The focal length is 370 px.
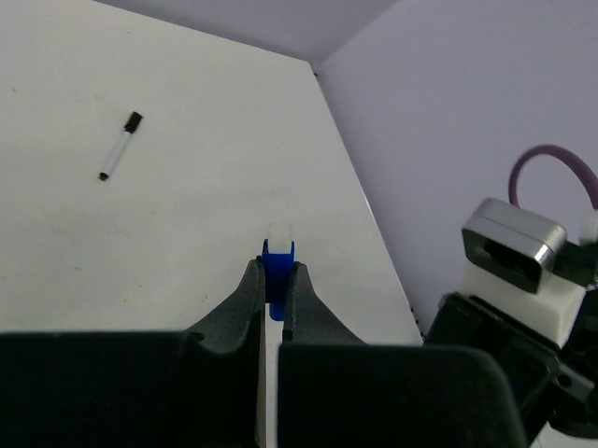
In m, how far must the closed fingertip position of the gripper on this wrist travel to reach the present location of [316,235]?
0.508

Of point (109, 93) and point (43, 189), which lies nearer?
point (43, 189)

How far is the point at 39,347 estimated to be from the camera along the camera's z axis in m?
0.035

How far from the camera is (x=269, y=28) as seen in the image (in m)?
0.686

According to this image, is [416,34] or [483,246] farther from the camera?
[416,34]

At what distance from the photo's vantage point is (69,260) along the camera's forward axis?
0.354 m

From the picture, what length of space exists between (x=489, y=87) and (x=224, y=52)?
500 millimetres

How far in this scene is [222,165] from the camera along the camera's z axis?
1.789 feet

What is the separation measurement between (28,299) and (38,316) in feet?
0.059

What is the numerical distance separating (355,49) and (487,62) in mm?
292

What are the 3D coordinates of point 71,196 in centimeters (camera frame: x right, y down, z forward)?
(-23.4, -3.1, 37.5)

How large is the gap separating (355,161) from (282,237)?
78.5 centimetres

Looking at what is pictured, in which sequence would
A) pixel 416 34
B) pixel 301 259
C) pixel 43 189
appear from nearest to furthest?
1. pixel 43 189
2. pixel 301 259
3. pixel 416 34

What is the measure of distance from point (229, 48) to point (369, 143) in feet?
1.255

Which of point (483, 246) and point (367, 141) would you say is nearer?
point (483, 246)

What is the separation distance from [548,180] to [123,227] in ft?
2.319

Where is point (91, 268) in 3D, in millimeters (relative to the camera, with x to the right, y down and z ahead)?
(-208, 42, 366)

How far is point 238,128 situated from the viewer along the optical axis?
597 mm

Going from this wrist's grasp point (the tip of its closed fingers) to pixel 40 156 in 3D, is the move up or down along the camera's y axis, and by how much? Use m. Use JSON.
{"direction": "up", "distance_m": 0.089}

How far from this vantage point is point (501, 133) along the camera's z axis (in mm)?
696

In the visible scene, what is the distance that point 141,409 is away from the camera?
31mm

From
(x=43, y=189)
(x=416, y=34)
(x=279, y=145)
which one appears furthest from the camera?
(x=416, y=34)

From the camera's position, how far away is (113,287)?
0.376 m

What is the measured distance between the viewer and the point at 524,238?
0.569 feet

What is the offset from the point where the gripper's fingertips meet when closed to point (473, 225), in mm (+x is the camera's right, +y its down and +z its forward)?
(96, -18, 38)

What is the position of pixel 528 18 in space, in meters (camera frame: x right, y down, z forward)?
(0.408, -0.369, 0.640)

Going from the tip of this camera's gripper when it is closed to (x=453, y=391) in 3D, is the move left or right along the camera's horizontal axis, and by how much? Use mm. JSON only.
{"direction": "right", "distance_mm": 20}
